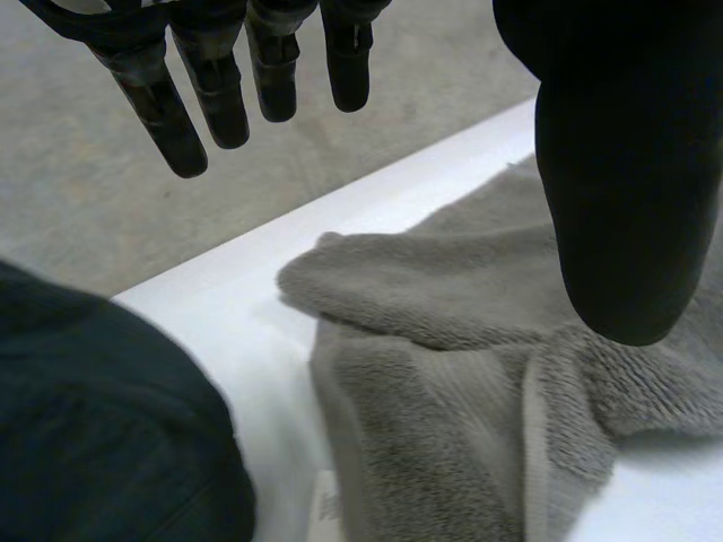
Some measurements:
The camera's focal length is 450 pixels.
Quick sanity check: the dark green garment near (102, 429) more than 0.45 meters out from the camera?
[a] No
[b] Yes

a

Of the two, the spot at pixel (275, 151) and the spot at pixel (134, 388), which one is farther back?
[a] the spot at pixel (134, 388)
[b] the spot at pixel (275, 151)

b

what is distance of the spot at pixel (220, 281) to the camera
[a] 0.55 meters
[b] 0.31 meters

a

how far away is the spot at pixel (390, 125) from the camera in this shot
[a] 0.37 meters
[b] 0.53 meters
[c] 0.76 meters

c

